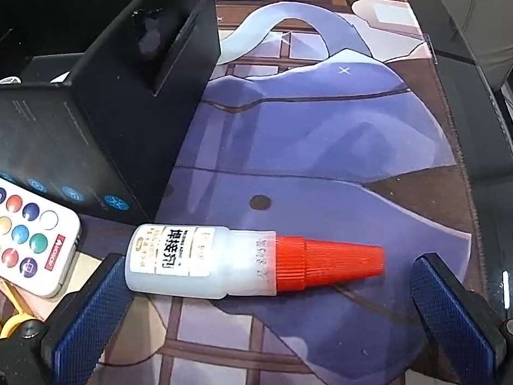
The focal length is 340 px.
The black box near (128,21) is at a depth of 9 cm.
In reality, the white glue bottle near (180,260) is 2 cm wide.
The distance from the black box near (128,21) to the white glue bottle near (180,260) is 8 cm.
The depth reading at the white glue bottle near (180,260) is 10 cm.
